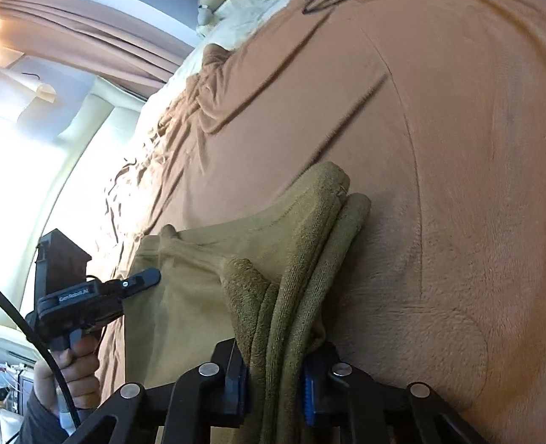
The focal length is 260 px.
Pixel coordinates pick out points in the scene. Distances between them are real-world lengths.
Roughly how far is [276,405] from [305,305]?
0.119 ft

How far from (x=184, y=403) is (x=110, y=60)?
5.899 ft

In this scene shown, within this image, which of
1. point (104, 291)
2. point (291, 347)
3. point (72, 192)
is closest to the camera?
point (291, 347)

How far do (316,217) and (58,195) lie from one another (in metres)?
1.669

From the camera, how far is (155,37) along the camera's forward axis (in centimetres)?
117.3

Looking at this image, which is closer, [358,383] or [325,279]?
[358,383]

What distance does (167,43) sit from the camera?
1233mm

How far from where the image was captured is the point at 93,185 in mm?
1357

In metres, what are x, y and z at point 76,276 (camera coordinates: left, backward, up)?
(0.215, -0.235, -0.052)

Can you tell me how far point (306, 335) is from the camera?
8.3 centimetres

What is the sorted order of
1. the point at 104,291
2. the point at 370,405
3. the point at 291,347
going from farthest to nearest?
the point at 104,291 → the point at 291,347 → the point at 370,405

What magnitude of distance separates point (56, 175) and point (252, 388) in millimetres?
1720

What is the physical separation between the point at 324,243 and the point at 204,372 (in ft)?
0.211

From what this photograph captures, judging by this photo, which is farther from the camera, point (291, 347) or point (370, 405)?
point (291, 347)

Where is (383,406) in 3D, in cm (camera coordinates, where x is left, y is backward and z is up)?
(-3.1, -5.8, -5.0)

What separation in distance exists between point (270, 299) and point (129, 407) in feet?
0.198

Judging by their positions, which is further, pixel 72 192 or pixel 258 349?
pixel 72 192

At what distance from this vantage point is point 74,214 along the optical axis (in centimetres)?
125.7

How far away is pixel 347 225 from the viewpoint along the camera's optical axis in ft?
0.360

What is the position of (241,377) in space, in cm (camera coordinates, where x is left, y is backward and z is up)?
(1.0, -7.5, -4.8)

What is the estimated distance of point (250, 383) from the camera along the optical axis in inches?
3.02

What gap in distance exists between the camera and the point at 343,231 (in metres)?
0.108

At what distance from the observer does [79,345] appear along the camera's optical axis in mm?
190
